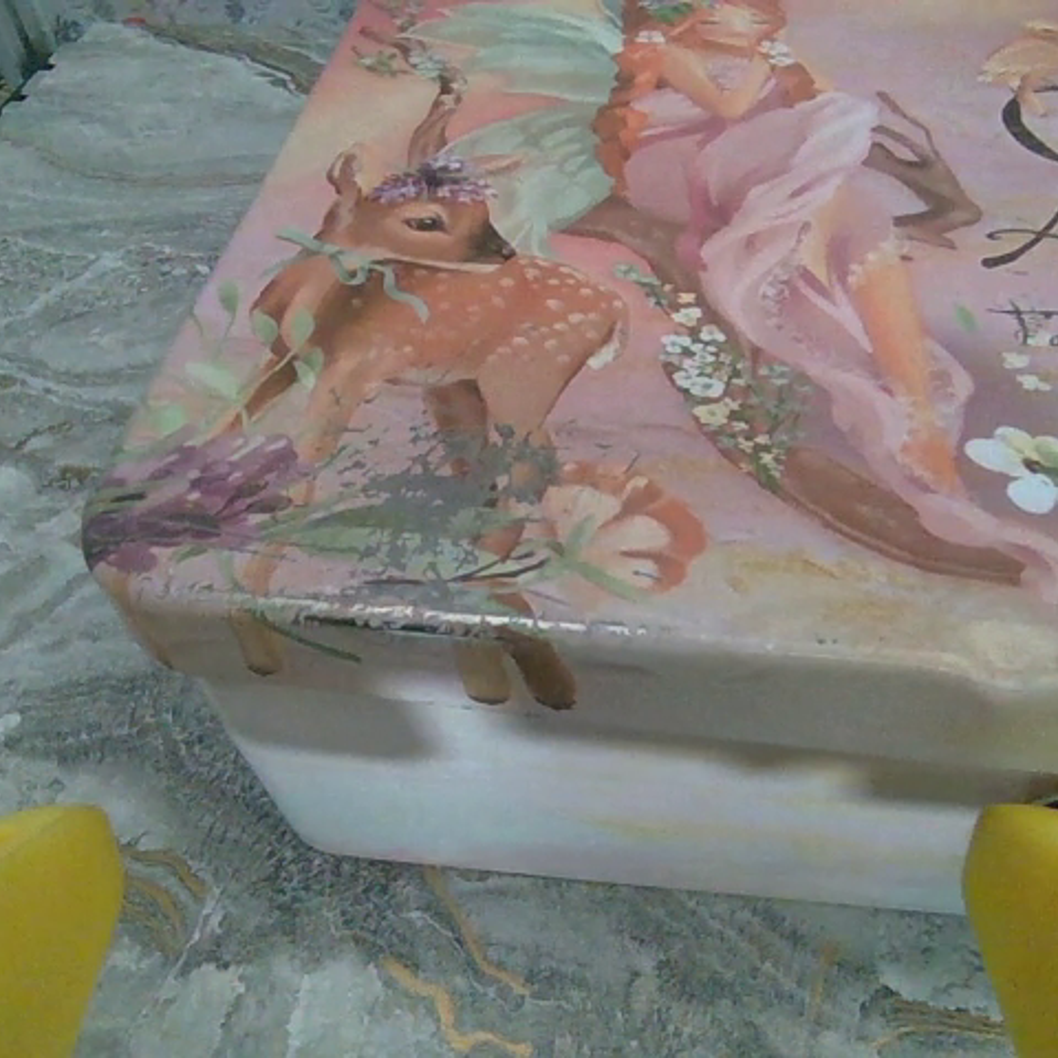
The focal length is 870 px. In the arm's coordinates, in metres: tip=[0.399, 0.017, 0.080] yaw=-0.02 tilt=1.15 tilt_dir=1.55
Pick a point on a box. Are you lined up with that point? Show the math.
Box: at (671, 468)
Spot straight below the gripper: (541, 993)
Error right in the image ≈ 0.014 m
Error up in the image ≈ 0.034 m
Image right, in the arm's axes = (cos(yaw), sin(yaw)) = (cos(-0.02), sin(-0.02)) = (1.000, -0.020)
Image up, in the arm's axes = (-sin(yaw), cos(yaw)) = (0.020, 1.000)
Move = error right · image right + error up · image up = 0.014 · (1.000, -0.020) + 0.034 · (0.020, 1.000) = (0.015, 0.034) m
Goal = tip + move = (0.399, 0.017) + (0.015, 0.034) = (0.414, 0.051) m
Distance to move = √(0.015² + 0.034²) = 0.037 m
Lined up (within 0.02 m)? 0.037 ≥ 0.02, so no
